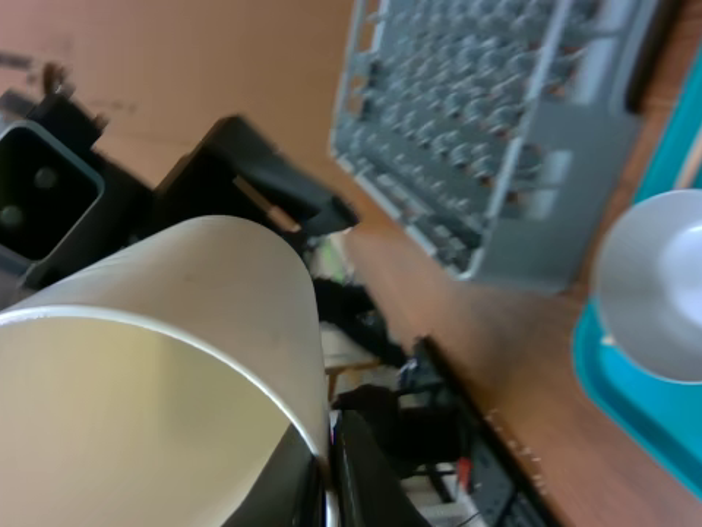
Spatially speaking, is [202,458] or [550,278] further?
[550,278]

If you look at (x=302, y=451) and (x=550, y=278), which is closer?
(x=302, y=451)

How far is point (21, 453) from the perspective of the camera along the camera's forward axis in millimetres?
101

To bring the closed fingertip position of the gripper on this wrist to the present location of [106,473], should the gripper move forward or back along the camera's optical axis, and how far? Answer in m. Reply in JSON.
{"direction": "forward", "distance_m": 0.021}

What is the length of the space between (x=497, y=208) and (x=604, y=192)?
0.10 meters

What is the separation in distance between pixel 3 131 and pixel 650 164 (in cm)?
40.0

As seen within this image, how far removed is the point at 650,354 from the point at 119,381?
13.07 inches

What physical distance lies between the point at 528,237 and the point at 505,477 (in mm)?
244

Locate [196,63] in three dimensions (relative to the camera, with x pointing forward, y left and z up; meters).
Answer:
(0.833, 0.277, 0.358)

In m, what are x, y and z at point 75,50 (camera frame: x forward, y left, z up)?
(0.766, 0.464, 0.358)

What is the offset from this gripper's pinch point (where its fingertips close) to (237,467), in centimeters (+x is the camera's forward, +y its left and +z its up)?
(3.5, 2.6, -2.2)

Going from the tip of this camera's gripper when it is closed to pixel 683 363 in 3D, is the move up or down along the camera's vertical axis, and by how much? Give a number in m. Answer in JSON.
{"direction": "down", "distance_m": 0.030}

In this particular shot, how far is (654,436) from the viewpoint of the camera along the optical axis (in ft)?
1.15

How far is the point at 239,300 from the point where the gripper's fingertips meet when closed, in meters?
0.03

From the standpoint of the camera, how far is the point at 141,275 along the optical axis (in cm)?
8.4

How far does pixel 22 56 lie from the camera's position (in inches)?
29.42

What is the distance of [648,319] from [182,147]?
799 mm

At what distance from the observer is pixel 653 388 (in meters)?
0.36

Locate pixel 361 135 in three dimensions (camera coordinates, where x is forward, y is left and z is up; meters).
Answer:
(0.826, -0.018, 0.223)

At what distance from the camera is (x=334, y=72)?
906 millimetres

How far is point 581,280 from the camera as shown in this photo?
0.44m

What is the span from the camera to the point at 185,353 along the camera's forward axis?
5.72 inches

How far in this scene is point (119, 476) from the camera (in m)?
0.12

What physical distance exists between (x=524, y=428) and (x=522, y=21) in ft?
1.38

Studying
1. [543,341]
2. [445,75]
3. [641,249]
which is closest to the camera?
[641,249]

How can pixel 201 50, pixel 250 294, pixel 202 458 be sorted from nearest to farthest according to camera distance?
pixel 250 294 → pixel 202 458 → pixel 201 50

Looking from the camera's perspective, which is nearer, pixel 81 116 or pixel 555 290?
pixel 81 116
